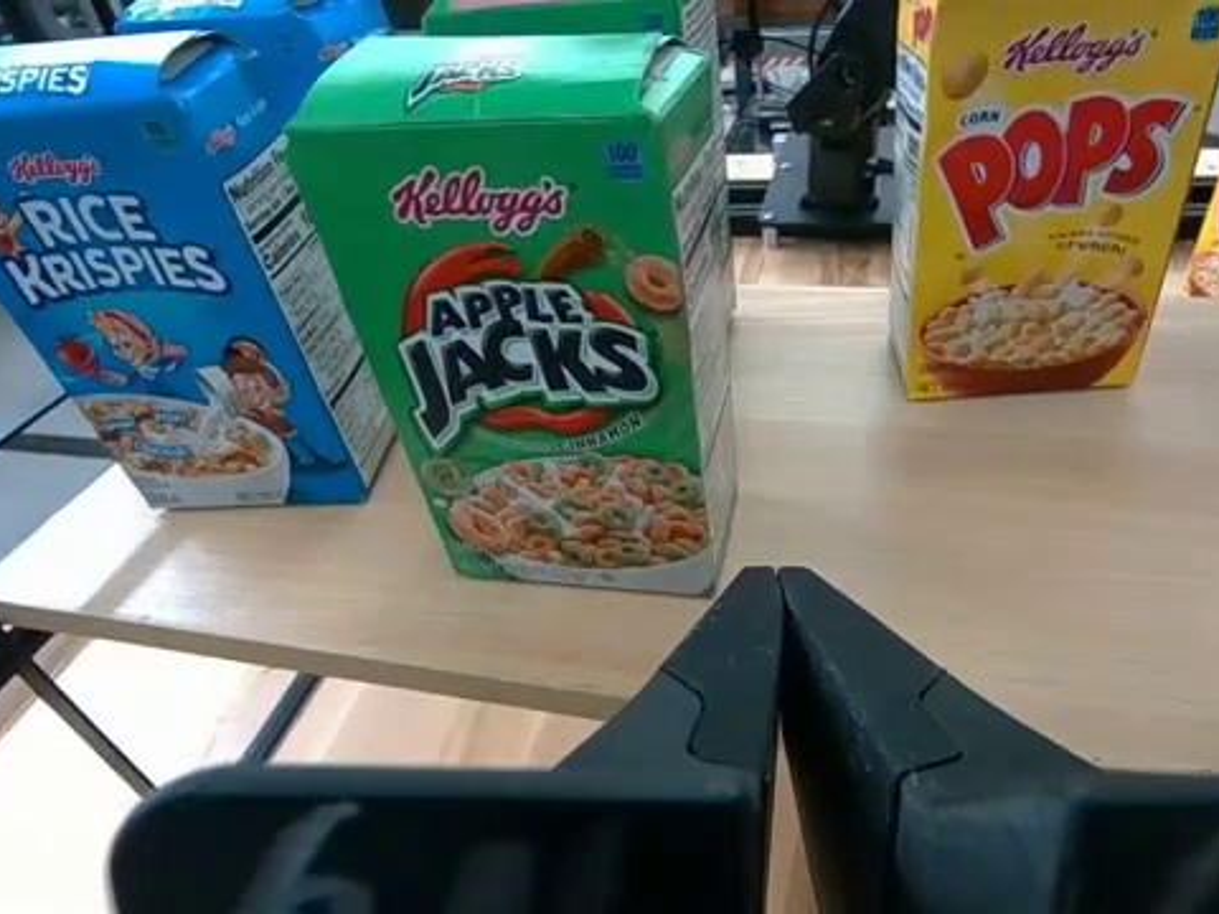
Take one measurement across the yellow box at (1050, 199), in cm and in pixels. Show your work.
Physical size: about 7.6 cm
Edge pixels: (900, 199), (1184, 199)
Apparent size = 1184 - 900 = 284 px
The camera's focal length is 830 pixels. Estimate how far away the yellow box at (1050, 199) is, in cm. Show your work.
Depth = focal length * physical size / apparent size = 830 * 7.6 / 284 = 22.2 cm
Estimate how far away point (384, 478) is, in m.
0.259
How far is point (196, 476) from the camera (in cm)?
24.4
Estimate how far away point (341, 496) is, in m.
0.249
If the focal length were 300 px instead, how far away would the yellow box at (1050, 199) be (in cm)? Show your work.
Depth = focal length * physical size / apparent size = 300 * 7.6 / 284 = 8.0 cm
